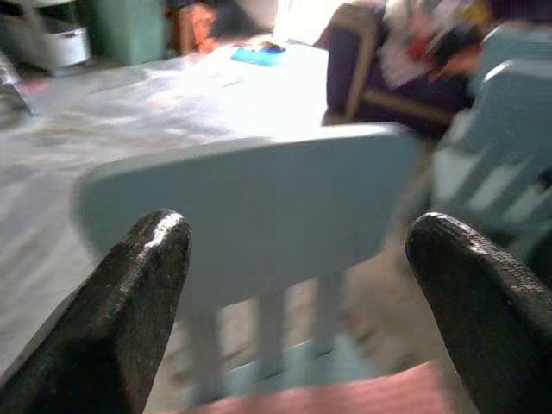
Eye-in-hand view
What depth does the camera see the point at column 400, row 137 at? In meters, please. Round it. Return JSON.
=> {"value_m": 0.37}
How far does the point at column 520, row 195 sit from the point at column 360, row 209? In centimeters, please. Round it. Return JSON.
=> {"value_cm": 64}
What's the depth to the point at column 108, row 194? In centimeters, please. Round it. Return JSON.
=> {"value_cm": 26}
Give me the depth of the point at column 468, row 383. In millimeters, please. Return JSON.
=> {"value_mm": 78}
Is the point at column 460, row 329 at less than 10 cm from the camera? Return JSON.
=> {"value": true}
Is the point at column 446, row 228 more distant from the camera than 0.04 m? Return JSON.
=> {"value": true}
